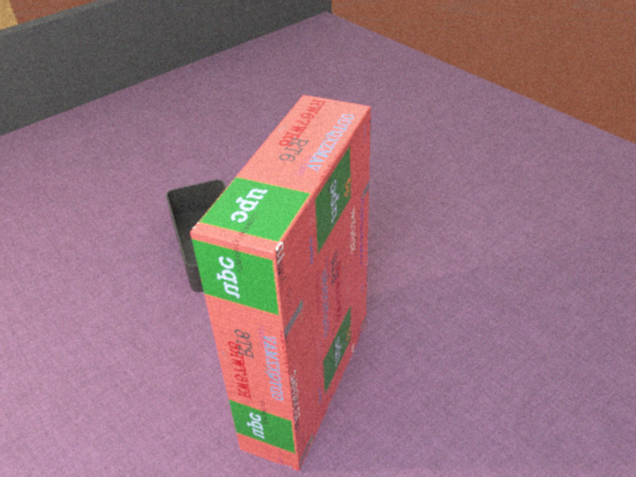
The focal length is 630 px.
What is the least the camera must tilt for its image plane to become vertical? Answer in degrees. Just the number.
42

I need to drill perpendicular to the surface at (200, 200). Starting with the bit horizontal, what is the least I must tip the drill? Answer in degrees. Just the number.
0

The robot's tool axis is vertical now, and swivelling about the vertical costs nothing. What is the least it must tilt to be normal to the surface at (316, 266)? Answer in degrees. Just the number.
90

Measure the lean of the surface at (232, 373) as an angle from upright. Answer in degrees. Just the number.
0

